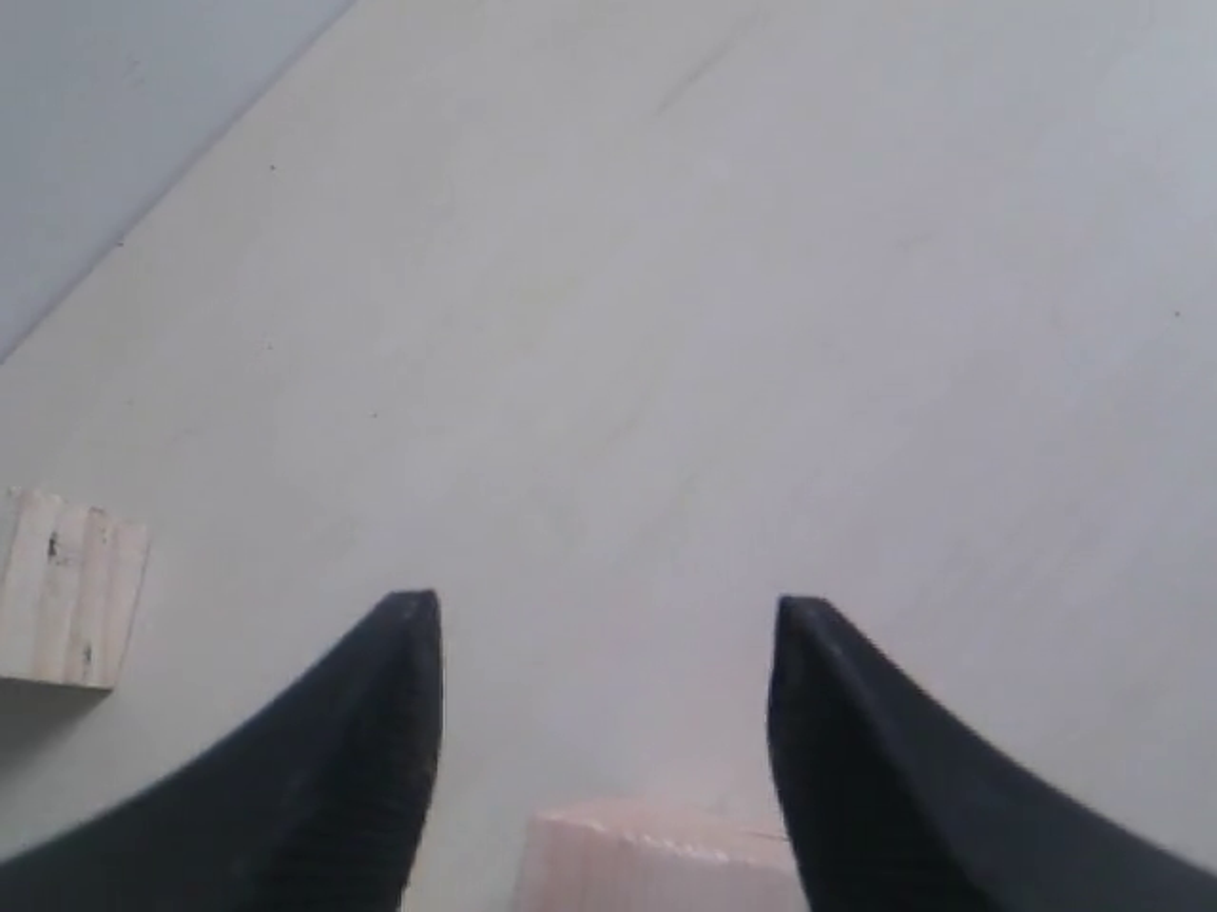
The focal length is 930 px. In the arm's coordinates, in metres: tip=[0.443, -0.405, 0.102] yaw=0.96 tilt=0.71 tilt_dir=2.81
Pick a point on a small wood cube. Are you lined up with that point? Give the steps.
Small wood cube: pixel (73, 559)
Where the gripper would land if it went straight down: (726, 695)
Error right in the picture ≈ -0.181 m
Error up in the picture ≈ 0.038 m
Picture right, in the arm's axes = (cos(yaw), sin(yaw)) = (cos(0.96), sin(0.96)) = (0.574, 0.819)
Picture up, in the arm's axes = (-sin(yaw), cos(yaw)) = (-0.819, 0.574)
Move = error right × picture right + error up × picture up = -0.181 × (0.574, 0.819) + 0.038 × (-0.819, 0.574) = (-0.135, -0.126) m
Target = tip + move = (0.443, -0.405) + (-0.135, -0.126) = (0.308, -0.531) m
Length of the move = √((-0.135)² + (-0.126)²) = 0.185 m
Lined up (within 0.02 m)? 0.185 ≥ 0.02, so no
